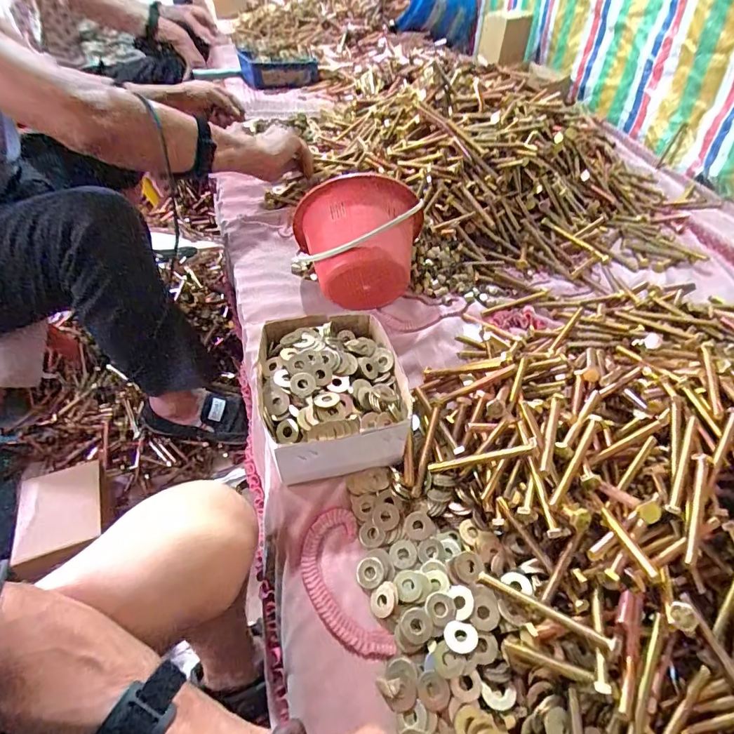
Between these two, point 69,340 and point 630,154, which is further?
point 630,154

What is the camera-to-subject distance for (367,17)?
5.423ft

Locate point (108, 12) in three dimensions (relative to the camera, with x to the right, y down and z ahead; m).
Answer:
(-0.570, -0.781, 0.987)

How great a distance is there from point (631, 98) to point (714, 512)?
115.5 centimetres

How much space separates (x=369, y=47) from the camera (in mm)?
1670

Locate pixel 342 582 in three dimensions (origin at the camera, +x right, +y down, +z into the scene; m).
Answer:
(-0.022, 0.189, 0.393)

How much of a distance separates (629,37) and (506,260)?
0.858 meters

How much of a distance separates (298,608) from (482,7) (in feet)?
6.904

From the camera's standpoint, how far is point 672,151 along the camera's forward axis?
40.93 inches

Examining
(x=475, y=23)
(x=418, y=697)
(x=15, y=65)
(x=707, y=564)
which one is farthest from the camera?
(x=475, y=23)

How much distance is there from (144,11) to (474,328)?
116.2 centimetres

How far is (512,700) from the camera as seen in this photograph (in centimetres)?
33.0

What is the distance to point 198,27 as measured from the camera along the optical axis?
1.242m

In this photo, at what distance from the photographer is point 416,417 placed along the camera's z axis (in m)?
0.491

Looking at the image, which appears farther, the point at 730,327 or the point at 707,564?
the point at 730,327

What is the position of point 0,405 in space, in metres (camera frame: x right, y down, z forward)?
(-0.787, 0.082, 0.960)

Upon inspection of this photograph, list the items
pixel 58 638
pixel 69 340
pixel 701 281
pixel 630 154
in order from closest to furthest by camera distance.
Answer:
pixel 58 638, pixel 701 281, pixel 69 340, pixel 630 154

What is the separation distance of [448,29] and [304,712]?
2166mm

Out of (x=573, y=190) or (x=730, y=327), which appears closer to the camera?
(x=730, y=327)

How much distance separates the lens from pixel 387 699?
33.8 cm

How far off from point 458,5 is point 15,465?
2047 mm

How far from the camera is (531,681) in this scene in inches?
13.22

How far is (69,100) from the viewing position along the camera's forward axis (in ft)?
1.652
